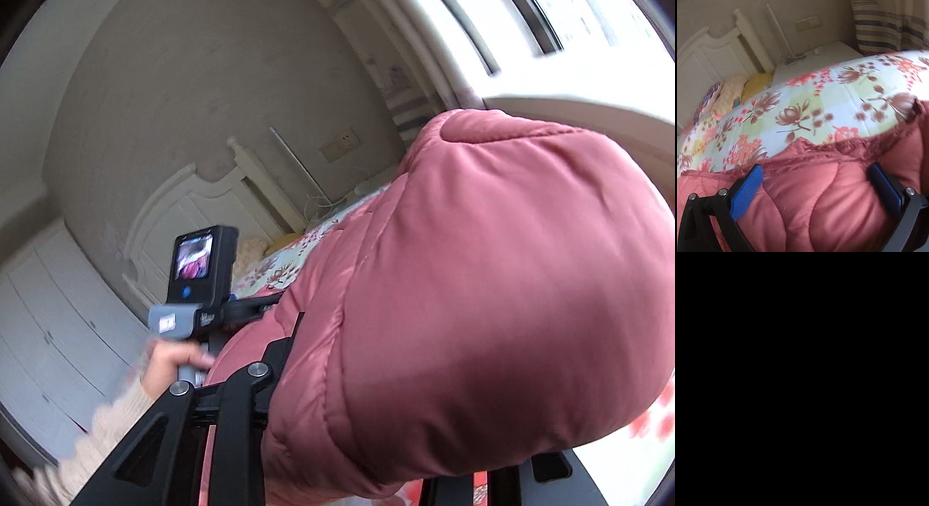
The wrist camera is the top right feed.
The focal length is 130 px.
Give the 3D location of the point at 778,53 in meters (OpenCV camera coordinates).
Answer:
(-0.194, -0.540, 0.839)

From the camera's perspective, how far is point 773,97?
10.88 inches

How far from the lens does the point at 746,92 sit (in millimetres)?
796

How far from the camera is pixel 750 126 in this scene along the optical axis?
247mm

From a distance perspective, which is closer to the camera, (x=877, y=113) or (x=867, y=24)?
(x=877, y=113)

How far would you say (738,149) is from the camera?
0.730 feet

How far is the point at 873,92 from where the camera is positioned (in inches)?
6.99

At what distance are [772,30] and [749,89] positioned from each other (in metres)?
0.454

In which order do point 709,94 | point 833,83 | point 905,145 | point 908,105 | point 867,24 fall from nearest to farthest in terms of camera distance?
point 905,145
point 908,105
point 833,83
point 867,24
point 709,94

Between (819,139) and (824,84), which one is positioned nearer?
(819,139)

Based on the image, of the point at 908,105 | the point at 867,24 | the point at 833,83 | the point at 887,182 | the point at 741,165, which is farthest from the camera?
the point at 867,24

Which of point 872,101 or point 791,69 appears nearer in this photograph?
point 872,101

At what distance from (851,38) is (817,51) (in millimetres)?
356

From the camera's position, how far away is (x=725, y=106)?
2.212ft

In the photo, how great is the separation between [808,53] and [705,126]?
2.490 feet

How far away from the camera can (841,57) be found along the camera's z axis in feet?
1.982

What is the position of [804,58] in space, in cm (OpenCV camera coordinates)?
(-0.1, -43.6, 75.7)

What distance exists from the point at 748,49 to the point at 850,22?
774 mm

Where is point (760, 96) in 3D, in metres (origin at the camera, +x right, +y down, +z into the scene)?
(-0.110, -0.075, 0.309)

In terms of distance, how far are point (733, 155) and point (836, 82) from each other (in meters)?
0.241

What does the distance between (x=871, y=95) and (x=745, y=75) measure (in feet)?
3.238

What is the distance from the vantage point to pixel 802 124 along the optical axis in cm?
19.5

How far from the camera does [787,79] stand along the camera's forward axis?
0.661 meters
